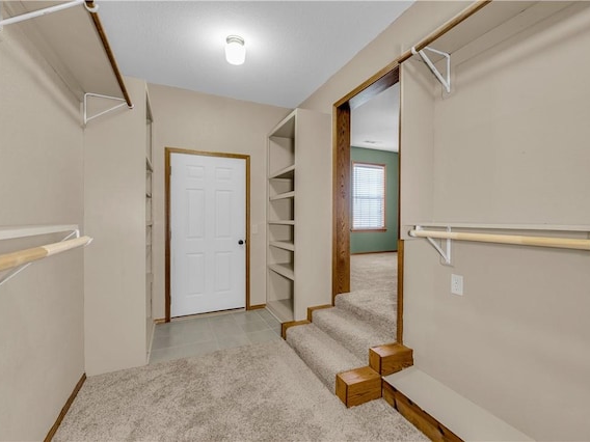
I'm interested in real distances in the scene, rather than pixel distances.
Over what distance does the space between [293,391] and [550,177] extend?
1998 mm

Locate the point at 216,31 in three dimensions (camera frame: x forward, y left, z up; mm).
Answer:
(2361, 657, 1595)

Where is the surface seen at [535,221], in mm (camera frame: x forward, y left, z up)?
(1346, -1192, -3)

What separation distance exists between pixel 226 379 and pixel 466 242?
1964 mm

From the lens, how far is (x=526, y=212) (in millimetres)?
1387

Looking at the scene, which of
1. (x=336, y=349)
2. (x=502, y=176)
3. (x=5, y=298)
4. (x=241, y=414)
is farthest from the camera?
(x=336, y=349)

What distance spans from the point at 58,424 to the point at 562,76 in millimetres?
3263

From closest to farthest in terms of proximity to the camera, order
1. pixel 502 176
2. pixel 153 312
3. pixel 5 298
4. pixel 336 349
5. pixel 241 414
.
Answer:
pixel 5 298 < pixel 502 176 < pixel 241 414 < pixel 336 349 < pixel 153 312

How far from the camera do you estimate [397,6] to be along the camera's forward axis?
206 cm

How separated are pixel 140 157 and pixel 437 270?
94.4 inches

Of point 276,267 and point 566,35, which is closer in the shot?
point 566,35

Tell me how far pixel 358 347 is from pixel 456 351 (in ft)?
2.32

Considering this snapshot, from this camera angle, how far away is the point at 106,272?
2.22 meters

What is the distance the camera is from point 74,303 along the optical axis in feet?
6.46

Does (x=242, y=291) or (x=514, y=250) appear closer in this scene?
(x=514, y=250)

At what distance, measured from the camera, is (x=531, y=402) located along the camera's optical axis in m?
1.32

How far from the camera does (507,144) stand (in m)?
1.47

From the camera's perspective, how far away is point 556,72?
128cm

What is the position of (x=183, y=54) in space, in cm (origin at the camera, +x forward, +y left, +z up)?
(269, 106, 159)

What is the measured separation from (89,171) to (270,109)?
7.92ft

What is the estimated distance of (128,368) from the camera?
229 centimetres

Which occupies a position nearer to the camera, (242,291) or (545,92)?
(545,92)

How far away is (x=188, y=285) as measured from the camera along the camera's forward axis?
11.5ft
